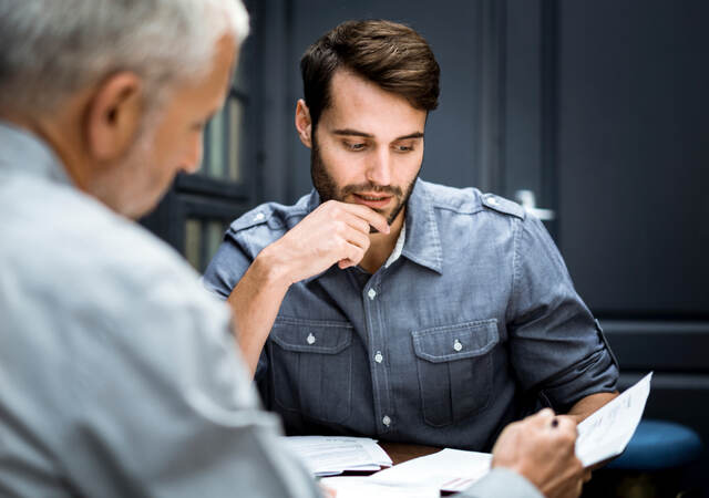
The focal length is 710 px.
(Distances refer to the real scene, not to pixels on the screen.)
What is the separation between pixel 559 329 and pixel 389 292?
0.33 meters

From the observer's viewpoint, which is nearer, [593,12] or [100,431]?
[100,431]

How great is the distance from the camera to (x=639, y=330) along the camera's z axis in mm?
2514

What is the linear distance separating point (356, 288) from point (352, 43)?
489mm

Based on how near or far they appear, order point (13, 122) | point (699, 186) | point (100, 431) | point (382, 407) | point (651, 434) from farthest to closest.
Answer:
point (699, 186) > point (651, 434) > point (382, 407) > point (13, 122) > point (100, 431)

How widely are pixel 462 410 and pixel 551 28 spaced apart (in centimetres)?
180

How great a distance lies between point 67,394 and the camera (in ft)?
1.50

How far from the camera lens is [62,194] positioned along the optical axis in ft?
1.70

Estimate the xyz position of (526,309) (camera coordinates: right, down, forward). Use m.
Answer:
(0.32, 0.11, 1.33)

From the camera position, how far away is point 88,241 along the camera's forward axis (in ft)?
1.58

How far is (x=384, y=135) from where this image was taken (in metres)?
1.38

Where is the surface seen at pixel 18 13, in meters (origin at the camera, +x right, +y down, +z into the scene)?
(-0.25, -0.18, 0.54)

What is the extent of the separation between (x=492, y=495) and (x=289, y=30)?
7.95 feet

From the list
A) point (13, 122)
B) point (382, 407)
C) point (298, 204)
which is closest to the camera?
point (13, 122)

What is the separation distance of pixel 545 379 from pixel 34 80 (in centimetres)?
107

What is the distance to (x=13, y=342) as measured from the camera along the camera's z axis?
0.46m

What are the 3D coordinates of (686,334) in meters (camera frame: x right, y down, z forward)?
(1.16, 0.30, 2.49)

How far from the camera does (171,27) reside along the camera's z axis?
22.9 inches

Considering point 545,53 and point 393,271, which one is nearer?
point 393,271

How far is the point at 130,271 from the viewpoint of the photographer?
476 millimetres

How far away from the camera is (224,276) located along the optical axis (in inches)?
56.9

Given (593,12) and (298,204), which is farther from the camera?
(593,12)

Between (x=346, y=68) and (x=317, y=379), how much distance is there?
0.62 m
